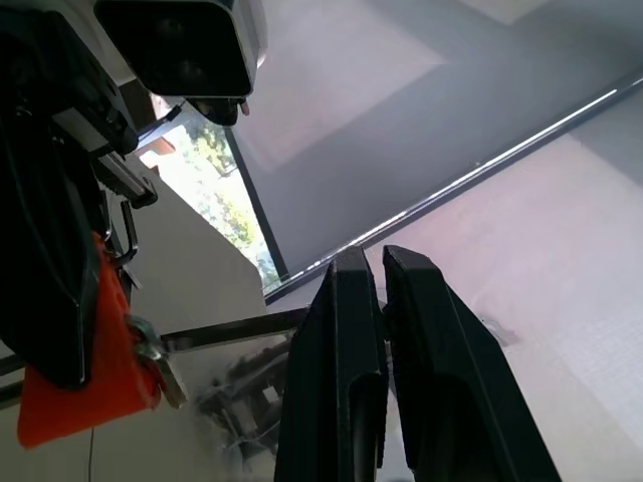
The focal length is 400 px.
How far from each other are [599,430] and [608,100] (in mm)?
580

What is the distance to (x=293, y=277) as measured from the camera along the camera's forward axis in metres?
0.86

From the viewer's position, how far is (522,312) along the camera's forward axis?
650 millimetres

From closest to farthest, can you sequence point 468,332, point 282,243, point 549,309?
point 468,332
point 549,309
point 282,243

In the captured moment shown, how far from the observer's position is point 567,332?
0.61 metres

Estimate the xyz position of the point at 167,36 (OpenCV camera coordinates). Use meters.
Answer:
(-0.044, -0.059, 0.115)

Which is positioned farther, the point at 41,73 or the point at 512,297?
the point at 512,297

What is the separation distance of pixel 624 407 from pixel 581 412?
0.05m

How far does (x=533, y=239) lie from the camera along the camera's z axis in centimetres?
69.9

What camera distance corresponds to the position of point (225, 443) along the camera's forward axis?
0.47 m

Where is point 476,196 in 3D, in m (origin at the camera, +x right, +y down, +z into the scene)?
(0.309, -0.086, 0.768)

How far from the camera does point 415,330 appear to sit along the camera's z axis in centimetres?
6.8

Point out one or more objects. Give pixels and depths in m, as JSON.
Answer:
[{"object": "holder", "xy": [71, 402], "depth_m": 0.091}, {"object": "key", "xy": [173, 380], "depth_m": 0.108}]

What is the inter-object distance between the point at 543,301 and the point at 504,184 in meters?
0.24

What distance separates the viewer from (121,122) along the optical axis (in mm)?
123

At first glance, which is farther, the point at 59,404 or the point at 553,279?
the point at 553,279

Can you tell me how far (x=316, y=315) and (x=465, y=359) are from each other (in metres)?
0.03

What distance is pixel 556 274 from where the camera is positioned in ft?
2.16
